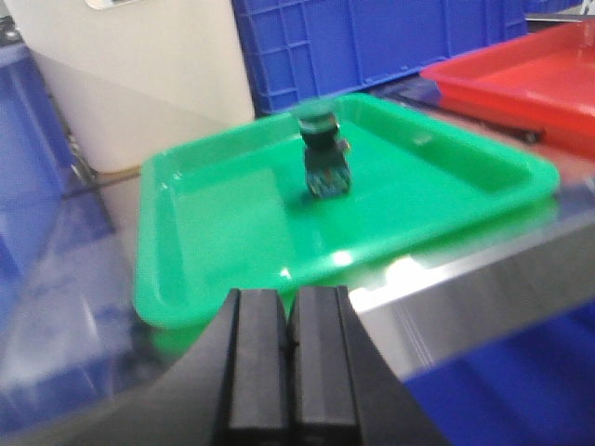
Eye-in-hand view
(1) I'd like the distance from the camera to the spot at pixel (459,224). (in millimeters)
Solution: 256 millimeters
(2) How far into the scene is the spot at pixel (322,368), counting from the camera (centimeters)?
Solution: 8.3 centimeters
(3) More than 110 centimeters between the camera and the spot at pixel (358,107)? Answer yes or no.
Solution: No
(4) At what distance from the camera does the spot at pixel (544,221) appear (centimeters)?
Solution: 25.7 centimeters
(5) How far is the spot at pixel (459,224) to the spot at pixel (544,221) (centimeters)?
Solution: 4.7 centimeters
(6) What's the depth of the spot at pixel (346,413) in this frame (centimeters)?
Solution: 7.2 centimeters
